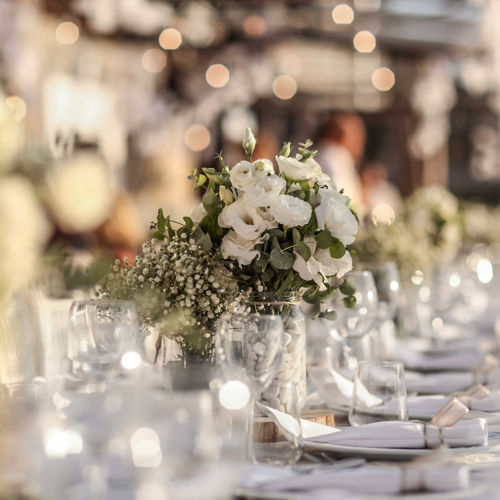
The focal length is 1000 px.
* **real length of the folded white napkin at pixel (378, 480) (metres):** 0.2
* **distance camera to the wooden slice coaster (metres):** 1.2
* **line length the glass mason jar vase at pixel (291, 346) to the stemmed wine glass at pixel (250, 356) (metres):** 0.2
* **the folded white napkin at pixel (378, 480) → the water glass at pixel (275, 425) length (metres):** 0.2
